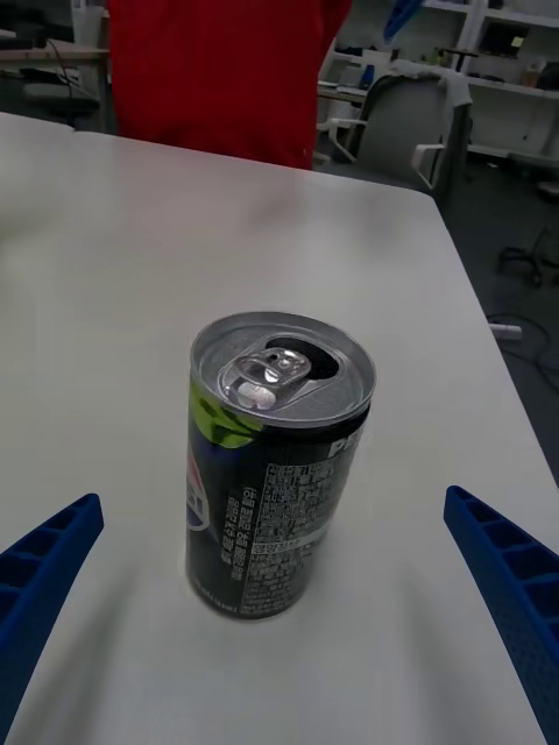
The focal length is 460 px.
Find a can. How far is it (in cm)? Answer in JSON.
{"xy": [274, 427], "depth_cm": 11.1}
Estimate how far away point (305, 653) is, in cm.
16.4
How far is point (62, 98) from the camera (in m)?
2.80
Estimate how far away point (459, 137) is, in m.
2.20
